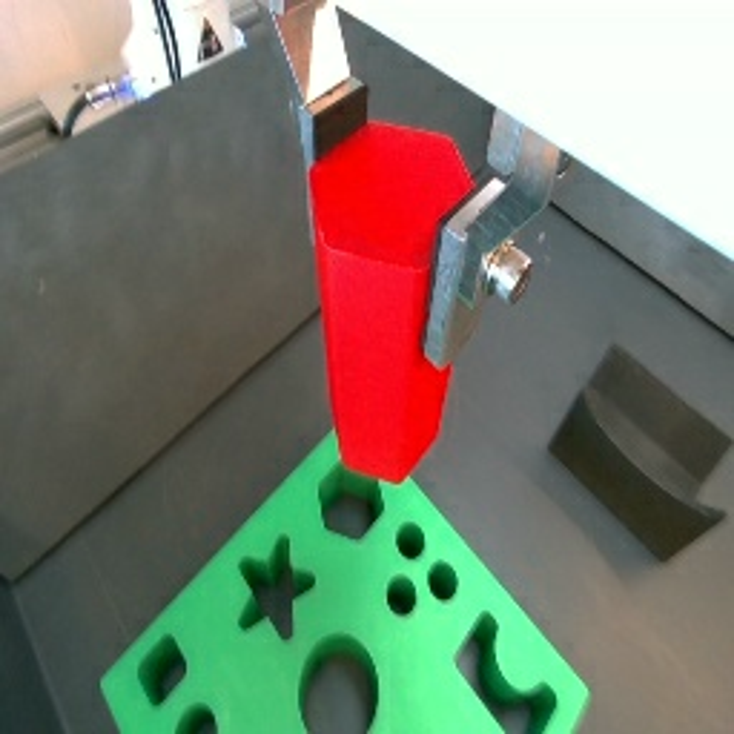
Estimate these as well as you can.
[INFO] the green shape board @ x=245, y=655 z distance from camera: 29 cm
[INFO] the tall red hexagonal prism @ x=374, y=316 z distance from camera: 13 cm
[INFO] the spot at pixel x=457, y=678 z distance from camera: 29 cm
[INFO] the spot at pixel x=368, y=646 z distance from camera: 30 cm
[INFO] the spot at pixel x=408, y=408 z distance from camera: 15 cm
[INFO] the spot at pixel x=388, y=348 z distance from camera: 13 cm
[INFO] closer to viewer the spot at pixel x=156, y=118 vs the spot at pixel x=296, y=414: the spot at pixel x=156, y=118
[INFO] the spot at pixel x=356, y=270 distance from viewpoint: 12 cm
